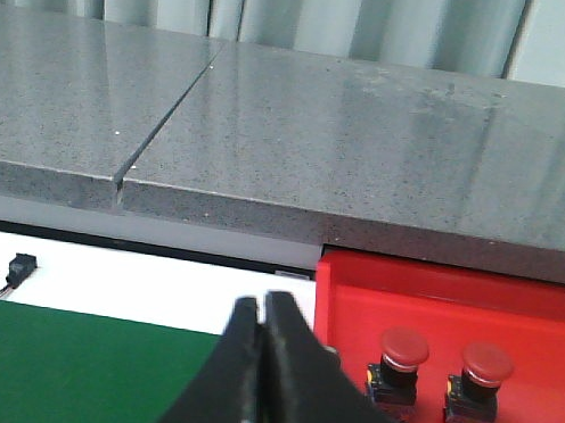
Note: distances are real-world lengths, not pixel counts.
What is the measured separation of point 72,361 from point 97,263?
224 mm

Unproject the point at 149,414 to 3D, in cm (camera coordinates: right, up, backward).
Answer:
(-8.5, -13.0, -36.4)

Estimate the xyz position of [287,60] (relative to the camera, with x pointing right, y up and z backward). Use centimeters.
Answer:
(1.0, 28.9, -106.5)

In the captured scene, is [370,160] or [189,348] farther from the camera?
[370,160]

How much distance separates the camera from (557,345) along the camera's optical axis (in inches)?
23.08

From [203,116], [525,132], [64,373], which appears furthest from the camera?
[525,132]

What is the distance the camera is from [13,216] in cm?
62.4

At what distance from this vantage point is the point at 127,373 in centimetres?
38.9

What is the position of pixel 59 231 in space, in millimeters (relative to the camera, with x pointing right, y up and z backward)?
(-252, -23, -630)

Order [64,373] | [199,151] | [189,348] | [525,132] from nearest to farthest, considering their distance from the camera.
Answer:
[64,373] → [189,348] → [199,151] → [525,132]

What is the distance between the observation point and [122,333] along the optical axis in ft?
1.373

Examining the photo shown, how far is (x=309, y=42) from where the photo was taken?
1154mm

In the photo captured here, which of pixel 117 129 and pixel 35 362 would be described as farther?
pixel 117 129

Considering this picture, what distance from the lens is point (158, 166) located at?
0.610 metres

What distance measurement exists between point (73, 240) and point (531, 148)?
632mm

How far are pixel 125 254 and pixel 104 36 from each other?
57.8 cm

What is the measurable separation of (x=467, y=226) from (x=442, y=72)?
0.657 meters

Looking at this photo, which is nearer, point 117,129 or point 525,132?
point 117,129

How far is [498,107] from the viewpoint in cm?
97.8

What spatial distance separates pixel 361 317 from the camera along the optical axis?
0.579 metres

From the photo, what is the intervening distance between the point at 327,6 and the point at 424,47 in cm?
21.5

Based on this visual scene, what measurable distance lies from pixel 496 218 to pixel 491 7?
2.210ft

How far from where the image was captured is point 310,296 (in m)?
0.603
